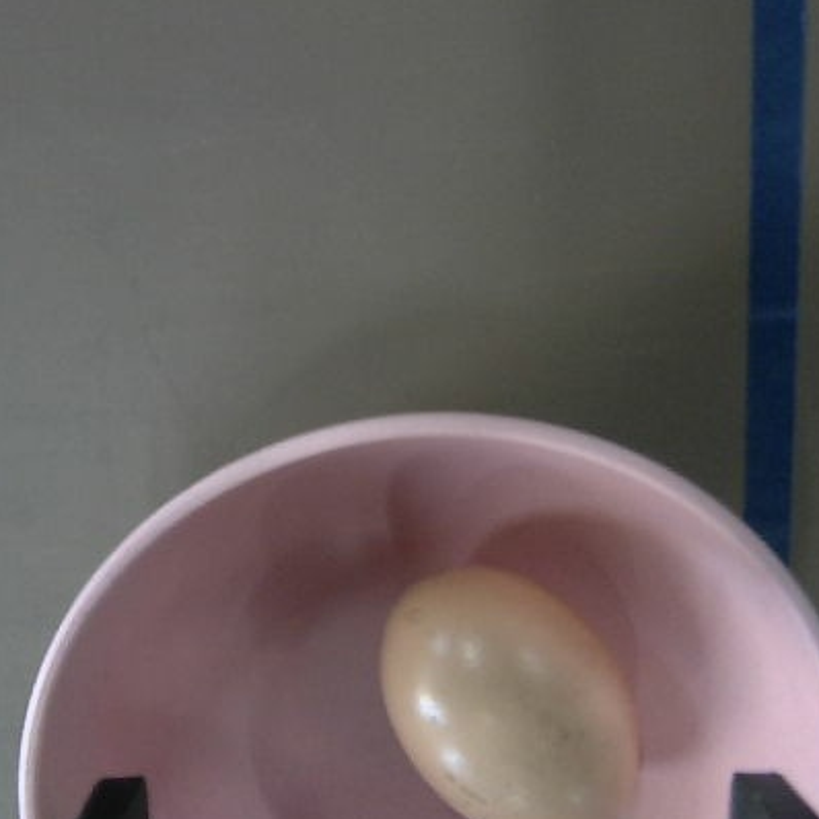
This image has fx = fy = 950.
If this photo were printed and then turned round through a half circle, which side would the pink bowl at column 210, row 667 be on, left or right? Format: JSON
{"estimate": "right"}

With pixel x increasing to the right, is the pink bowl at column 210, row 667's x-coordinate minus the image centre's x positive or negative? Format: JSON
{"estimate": "negative"}

